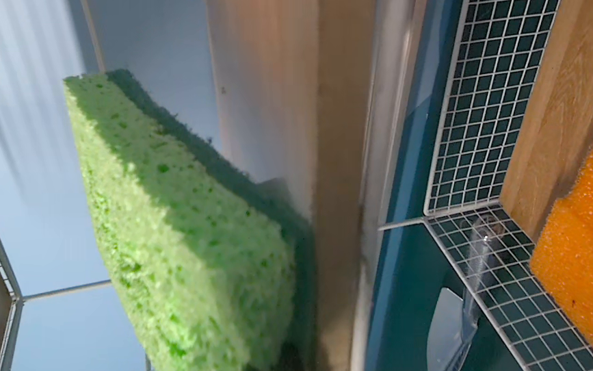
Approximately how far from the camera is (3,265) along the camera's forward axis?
0.31 m

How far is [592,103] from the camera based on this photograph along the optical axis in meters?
0.31

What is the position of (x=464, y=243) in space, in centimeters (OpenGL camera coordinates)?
(14.2, -4.2, -41.9)

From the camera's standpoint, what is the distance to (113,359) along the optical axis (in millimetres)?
649

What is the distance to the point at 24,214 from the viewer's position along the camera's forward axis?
446mm

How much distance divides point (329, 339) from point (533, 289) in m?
0.34

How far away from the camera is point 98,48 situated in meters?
0.36

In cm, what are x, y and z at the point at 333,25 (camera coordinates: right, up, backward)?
(0.5, 2.1, -6.1)

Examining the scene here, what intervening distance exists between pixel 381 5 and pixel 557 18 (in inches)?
12.41

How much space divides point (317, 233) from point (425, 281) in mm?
557

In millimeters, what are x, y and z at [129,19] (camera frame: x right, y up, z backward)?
(-138, 129, -356)

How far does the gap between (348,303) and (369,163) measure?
33mm

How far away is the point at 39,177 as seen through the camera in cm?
42.4

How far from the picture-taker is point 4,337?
12.29 inches

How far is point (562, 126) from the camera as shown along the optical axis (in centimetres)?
33.5

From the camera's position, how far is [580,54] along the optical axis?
0.31 metres

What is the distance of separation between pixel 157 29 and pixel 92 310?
35.7 cm
